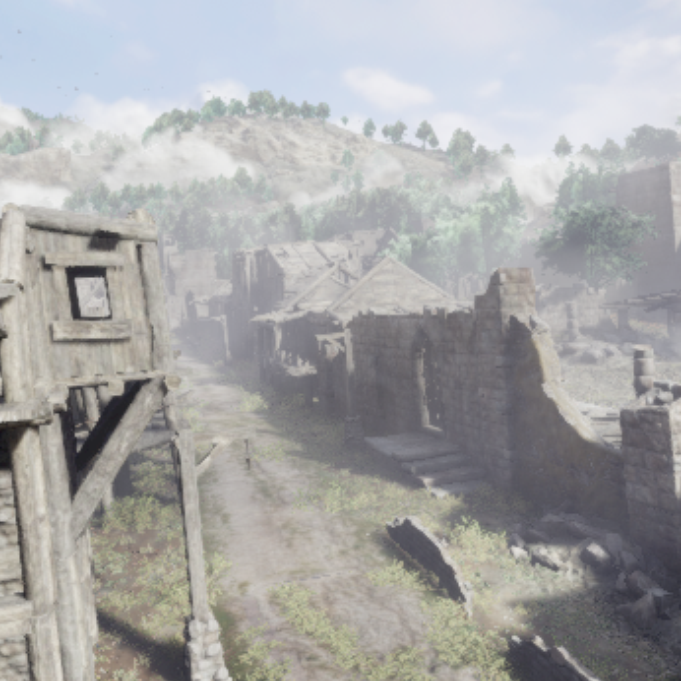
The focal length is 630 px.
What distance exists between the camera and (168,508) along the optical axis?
65.8ft

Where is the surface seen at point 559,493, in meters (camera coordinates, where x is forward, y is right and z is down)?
(18.75, 5.94, 4.19)

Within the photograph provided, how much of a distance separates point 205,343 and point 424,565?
200 feet

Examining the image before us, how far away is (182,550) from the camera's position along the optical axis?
17.3 meters

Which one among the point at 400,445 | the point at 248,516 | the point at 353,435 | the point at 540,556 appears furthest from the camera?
the point at 353,435

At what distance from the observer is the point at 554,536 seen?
1719 cm

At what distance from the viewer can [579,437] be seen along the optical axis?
17.9 m

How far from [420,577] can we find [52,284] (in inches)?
407

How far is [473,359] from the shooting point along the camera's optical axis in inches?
862

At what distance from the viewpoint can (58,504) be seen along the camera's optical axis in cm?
1046

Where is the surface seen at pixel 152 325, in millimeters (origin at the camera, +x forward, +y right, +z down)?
(11091, -3448, -269)

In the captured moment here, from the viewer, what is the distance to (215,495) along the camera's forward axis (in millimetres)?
20842

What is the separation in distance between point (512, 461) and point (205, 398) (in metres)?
24.0

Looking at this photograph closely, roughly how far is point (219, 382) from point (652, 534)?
35.5 meters

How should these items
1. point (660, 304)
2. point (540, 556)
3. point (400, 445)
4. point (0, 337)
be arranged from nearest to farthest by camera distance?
1. point (0, 337)
2. point (540, 556)
3. point (400, 445)
4. point (660, 304)

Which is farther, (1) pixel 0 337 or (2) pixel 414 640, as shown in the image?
(2) pixel 414 640

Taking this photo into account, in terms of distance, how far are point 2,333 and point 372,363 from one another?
20.8 meters

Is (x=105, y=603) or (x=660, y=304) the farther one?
(x=660, y=304)

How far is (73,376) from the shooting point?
10.8 metres

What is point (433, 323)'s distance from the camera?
2376 centimetres

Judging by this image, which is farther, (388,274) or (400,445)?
(388,274)

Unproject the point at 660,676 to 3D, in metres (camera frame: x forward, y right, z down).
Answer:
(12.62, 5.64, 6.02)

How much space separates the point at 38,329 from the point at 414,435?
17584mm
